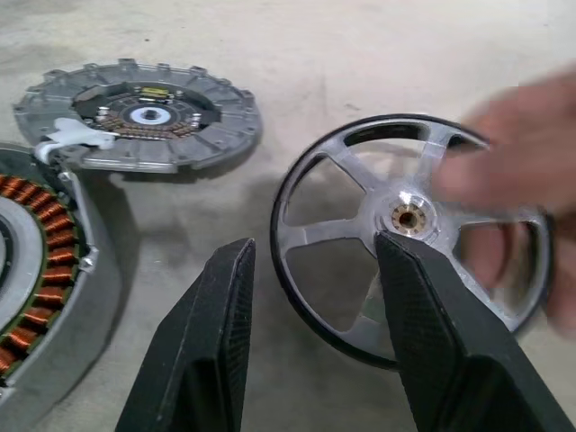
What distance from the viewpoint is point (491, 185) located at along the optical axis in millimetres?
98

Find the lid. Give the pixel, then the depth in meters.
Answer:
[139, 112], 0.155 meters

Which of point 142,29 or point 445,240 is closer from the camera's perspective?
point 445,240

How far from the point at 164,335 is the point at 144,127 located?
0.107 metres

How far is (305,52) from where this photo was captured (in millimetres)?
212

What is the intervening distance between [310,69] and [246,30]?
0.051 meters

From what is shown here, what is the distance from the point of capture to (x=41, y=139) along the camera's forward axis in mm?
121

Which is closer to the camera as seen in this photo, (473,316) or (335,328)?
(473,316)

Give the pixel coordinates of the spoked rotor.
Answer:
(405, 230)

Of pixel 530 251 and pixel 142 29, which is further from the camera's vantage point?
pixel 142 29

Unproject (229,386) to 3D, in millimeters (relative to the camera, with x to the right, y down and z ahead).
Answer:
(-9, 29, 61)

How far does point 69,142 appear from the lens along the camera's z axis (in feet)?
0.399

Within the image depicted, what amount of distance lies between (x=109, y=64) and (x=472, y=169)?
185 mm

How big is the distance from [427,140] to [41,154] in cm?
12.6

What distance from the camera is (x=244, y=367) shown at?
7.5 cm

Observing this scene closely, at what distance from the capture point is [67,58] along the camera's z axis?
7.51 inches

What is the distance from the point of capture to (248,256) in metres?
0.086

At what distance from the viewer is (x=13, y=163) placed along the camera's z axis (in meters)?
0.120

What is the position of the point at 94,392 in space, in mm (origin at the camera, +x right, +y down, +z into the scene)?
(-57, 54, 108)
